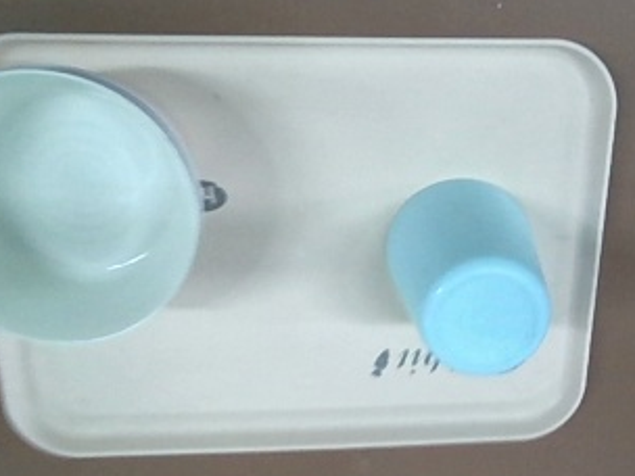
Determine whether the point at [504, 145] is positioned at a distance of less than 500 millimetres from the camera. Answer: Yes
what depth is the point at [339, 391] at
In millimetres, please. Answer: Approximately 439 millimetres
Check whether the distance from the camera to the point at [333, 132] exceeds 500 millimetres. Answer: No
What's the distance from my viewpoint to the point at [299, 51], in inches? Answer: Approximately 14.8 inches
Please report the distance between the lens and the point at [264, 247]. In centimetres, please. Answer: Approximately 41.0 centimetres
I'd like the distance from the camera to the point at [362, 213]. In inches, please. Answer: Approximately 15.9 inches
